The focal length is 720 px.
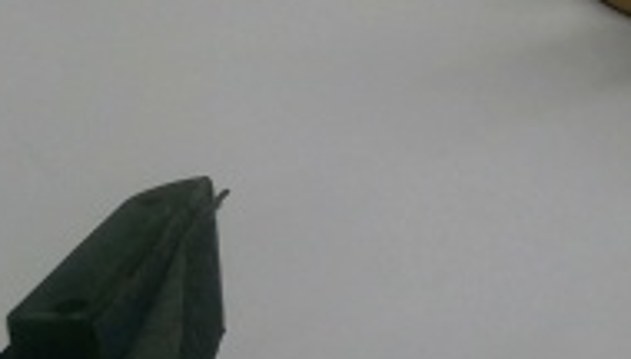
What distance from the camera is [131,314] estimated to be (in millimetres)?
74

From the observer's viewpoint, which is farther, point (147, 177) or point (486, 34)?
point (486, 34)

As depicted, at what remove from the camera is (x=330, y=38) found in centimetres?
33.5

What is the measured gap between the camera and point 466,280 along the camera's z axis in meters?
0.230

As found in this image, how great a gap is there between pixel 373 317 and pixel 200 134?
0.100 meters

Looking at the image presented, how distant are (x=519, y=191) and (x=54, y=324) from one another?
226 millimetres

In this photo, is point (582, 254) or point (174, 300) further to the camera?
point (582, 254)

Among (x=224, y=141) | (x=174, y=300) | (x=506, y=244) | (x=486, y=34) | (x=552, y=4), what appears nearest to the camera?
(x=174, y=300)

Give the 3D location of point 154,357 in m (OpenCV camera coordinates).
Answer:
(-0.016, 0.018, 0.076)

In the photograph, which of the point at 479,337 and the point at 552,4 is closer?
the point at 479,337

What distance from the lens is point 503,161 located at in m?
0.280

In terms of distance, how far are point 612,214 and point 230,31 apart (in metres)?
0.182

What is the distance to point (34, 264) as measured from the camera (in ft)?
0.718

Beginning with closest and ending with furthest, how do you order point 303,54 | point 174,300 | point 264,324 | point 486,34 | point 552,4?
point 174,300
point 264,324
point 303,54
point 486,34
point 552,4

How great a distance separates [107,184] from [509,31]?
0.712 ft

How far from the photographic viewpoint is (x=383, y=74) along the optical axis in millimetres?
316

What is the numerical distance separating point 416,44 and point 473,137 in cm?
7.0

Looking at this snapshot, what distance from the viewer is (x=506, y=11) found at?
0.378 metres

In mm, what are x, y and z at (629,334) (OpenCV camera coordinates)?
(100, 49, 220)

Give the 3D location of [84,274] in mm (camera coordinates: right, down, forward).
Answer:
(-23, 9, 74)

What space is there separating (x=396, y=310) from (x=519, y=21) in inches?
8.37

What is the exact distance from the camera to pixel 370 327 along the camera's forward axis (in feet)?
0.699

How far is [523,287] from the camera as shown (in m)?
0.230
